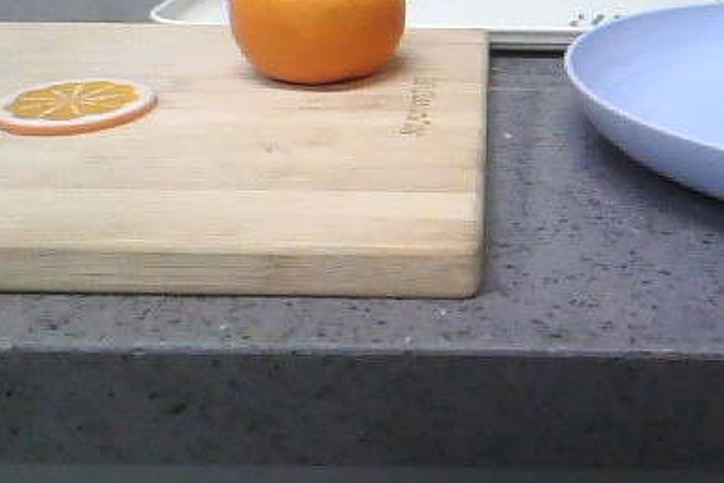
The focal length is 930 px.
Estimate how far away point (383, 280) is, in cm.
26.0
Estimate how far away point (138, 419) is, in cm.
25.2
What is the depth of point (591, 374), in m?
0.24
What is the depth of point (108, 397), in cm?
24.9
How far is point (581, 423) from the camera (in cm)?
25.0
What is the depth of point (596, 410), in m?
0.25
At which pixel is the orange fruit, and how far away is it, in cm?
(308, 8), 36.2 cm
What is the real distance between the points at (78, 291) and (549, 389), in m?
0.14
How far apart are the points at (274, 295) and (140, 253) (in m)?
0.04
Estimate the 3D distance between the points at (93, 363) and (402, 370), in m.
0.08
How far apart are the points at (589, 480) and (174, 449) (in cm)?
12.2
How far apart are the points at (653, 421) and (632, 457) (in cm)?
1.3
